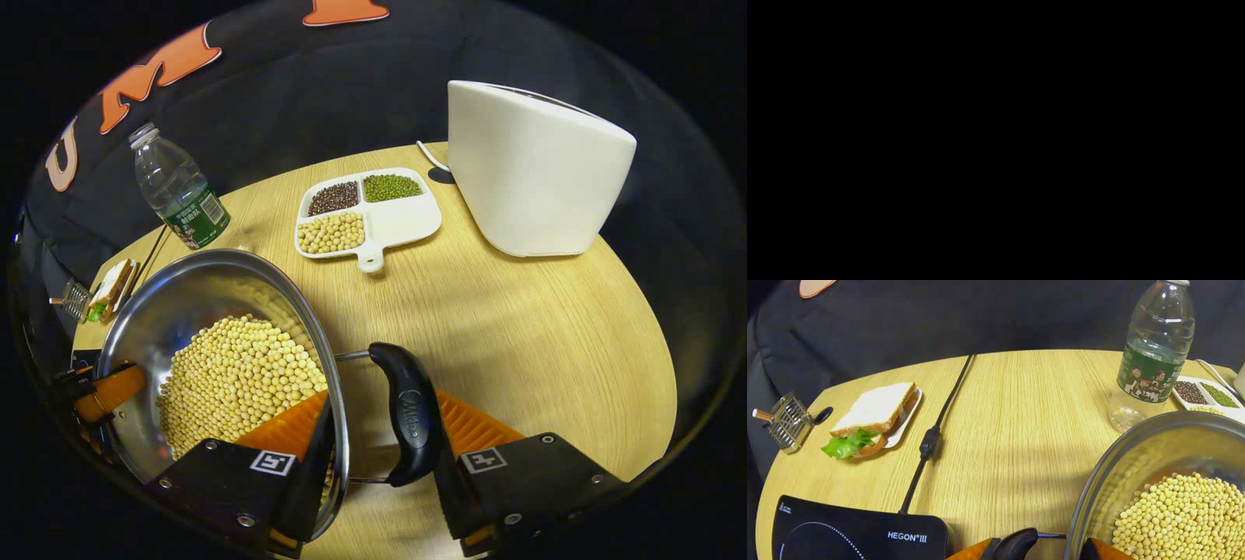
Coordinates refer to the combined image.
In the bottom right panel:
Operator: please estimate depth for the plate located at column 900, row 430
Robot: The plate located at column 900, row 430 appears at a camera distance of 28.5cm.
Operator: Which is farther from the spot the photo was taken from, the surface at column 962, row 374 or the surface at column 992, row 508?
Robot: Ranking the surface at column 962, row 374 and the surface at column 992, row 508 by depth, the farther comes out as the surface at column 962, row 374.
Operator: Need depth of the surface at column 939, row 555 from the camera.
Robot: Measured from the camera, the surface at column 939, row 555 is 12.3cm away.
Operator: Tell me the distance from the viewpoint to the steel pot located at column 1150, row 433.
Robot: The z-distance from the camera to the steel pot located at column 1150, row 433 is 14.1cm.
